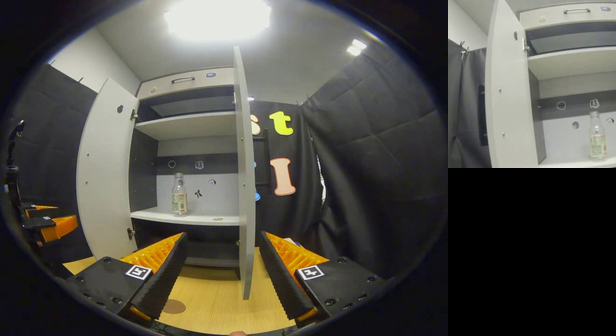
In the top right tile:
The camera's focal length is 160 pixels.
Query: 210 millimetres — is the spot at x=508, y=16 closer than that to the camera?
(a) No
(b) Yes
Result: a
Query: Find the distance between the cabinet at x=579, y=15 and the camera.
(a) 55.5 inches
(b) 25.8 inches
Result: b
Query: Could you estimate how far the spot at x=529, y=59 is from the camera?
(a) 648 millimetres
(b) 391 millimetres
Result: a
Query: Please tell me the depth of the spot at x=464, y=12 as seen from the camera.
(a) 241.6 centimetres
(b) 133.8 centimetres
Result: a
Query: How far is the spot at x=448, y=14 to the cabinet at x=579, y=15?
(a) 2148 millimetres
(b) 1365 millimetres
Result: a
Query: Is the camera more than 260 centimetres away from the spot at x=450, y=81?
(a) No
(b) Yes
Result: a
